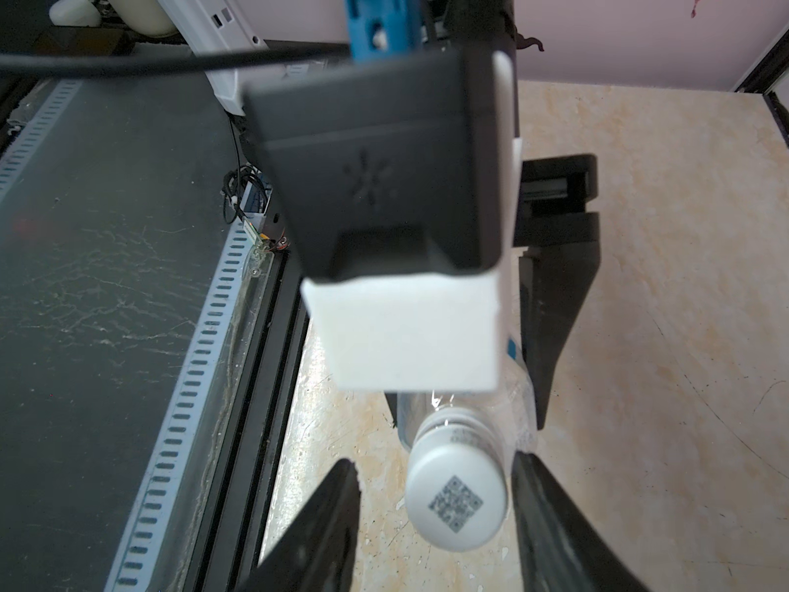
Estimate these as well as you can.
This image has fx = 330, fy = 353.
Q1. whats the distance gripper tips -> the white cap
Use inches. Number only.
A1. 0.2

